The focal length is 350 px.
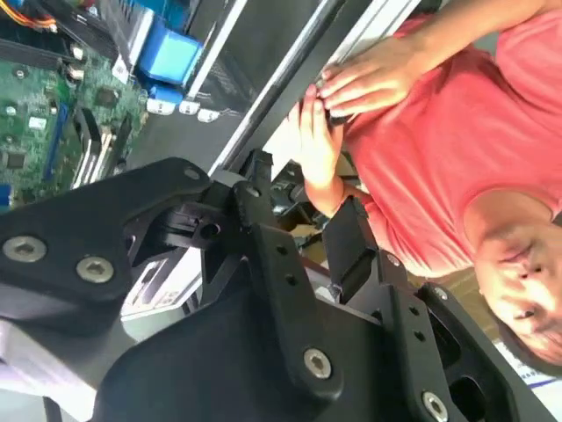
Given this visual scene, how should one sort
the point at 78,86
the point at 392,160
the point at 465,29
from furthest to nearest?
1. the point at 392,160
2. the point at 465,29
3. the point at 78,86

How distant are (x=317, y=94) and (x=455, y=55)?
385 mm

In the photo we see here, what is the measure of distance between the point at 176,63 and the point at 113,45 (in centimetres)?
8.5

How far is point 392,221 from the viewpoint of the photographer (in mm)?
776

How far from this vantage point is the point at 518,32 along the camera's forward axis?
0.569 m

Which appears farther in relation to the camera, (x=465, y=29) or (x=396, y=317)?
(x=465, y=29)

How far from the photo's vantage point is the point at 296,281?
3.22 inches

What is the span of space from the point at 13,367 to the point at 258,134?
207 mm

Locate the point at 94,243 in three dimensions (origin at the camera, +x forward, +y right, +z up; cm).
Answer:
(7.0, -3.8, -0.7)

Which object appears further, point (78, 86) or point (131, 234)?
point (78, 86)

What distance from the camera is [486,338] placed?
4.03 inches

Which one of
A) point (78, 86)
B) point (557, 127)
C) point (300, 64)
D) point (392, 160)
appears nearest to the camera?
point (300, 64)

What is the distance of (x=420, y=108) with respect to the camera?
72.4 centimetres

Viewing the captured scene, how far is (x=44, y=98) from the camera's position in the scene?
31.9 centimetres

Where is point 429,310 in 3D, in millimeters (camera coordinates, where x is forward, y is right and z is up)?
(113, 49, -33)

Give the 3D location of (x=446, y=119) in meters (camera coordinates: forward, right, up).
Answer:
(0.685, 0.331, 0.177)

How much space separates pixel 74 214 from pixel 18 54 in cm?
28.5

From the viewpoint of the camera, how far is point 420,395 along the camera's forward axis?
2.74 inches

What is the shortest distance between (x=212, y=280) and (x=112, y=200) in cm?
3.9

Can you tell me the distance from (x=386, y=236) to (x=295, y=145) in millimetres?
359

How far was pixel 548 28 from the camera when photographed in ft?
1.818

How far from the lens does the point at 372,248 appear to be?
128 millimetres

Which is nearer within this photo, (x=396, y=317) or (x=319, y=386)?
(x=319, y=386)
